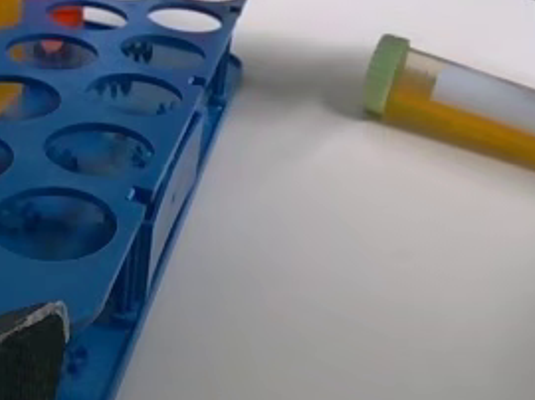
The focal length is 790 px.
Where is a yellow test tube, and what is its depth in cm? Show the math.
Position in the image: (450, 101)
Edges: (486, 154), (512, 83)
Size in pixels = sqrt((512 - 486)^2 + (154 - 83)^2) = 76 px
Actual size: about 3.1 cm
Distance = focal length * actual size / size in pixels = 790 * 3.1 / 76 = 32.2 cm
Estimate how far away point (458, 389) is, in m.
0.216
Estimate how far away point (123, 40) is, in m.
0.262
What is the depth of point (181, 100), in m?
0.236
